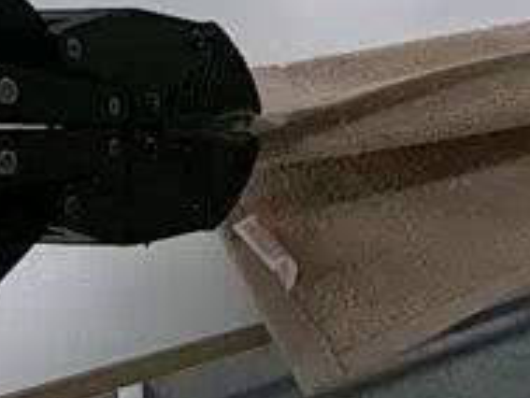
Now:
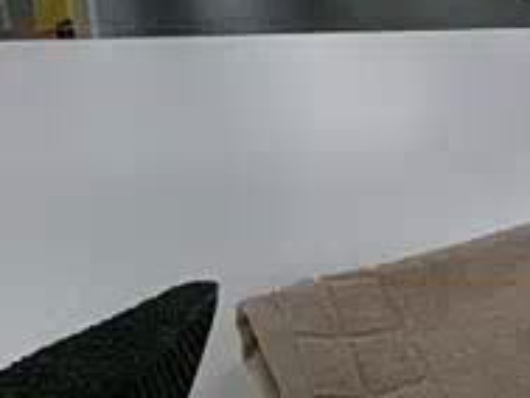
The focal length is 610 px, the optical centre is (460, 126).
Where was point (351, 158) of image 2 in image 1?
out of view
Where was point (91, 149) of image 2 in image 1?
out of view
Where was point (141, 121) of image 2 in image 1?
out of view
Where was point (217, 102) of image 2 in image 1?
out of view
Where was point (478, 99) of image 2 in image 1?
out of view
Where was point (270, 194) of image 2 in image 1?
out of view
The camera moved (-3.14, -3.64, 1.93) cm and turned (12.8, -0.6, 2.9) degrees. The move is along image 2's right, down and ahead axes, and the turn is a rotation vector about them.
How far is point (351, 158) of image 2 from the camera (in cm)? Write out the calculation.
Match in image 1: out of view, so can't triangulate
Depth ≈ 45.2 cm
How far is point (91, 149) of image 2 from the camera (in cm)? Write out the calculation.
Match in image 1: out of view, so can't triangulate
Depth ≈ 41.4 cm
